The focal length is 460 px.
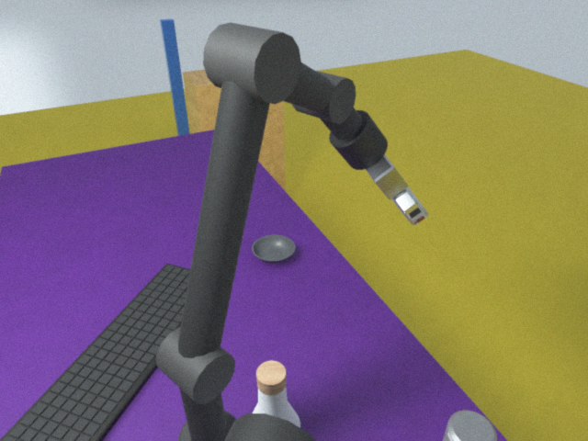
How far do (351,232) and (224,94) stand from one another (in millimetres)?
2278

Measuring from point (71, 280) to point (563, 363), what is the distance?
6.163ft

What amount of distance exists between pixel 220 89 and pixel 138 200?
118.1cm

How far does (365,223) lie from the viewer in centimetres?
274.8

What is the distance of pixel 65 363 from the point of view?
77.0cm

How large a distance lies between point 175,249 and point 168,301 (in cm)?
18.6

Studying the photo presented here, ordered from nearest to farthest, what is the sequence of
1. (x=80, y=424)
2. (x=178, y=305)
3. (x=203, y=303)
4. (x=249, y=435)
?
(x=249, y=435)
(x=203, y=303)
(x=80, y=424)
(x=178, y=305)

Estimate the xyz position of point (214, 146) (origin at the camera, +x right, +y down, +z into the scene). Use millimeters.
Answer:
(-77, -72, 452)

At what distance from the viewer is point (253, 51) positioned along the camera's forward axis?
0.400 meters

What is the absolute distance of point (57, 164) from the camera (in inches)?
54.30

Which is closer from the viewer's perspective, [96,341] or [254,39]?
[254,39]

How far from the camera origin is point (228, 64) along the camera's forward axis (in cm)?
41.9

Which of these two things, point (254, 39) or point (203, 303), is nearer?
point (254, 39)

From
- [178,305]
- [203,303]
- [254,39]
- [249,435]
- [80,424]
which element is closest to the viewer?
[249,435]

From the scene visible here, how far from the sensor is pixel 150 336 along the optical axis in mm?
794

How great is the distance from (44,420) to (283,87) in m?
0.585

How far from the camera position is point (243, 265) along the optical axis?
3.210 ft

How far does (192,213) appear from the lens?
1.150 meters

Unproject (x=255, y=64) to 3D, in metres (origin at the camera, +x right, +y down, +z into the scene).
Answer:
(-0.033, -0.134, 0.399)

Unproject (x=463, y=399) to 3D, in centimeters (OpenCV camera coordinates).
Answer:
(25.9, 27.3, 70.8)

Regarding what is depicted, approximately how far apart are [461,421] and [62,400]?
0.562m

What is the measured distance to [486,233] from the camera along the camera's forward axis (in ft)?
8.706

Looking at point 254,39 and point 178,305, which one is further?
point 178,305
